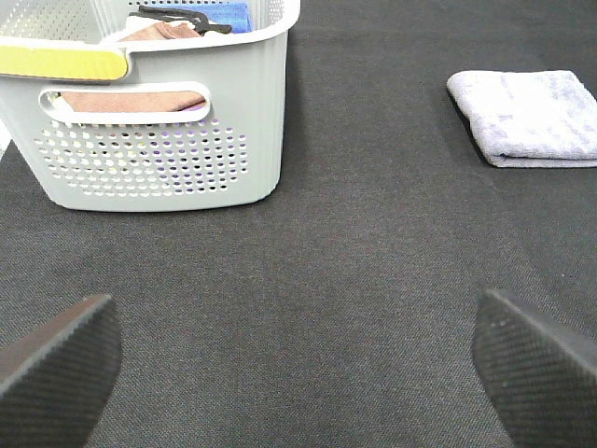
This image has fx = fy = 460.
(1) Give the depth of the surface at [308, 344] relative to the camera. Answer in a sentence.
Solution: The distance between the lens and the surface at [308, 344] is 359 millimeters.
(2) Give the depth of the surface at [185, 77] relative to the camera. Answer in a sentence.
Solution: The distance between the lens and the surface at [185, 77] is 311 millimeters.
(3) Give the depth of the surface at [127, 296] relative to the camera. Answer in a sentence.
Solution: The distance between the lens and the surface at [127, 296] is 382 millimeters.
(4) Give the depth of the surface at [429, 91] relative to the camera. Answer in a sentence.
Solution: The distance between the lens and the surface at [429, 91] is 570 millimeters.
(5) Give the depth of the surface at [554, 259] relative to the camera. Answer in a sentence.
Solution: The distance between the lens and the surface at [554, 259] is 416 millimeters.
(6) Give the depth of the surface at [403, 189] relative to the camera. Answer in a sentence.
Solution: The distance between the lens and the surface at [403, 189] is 464 millimeters.
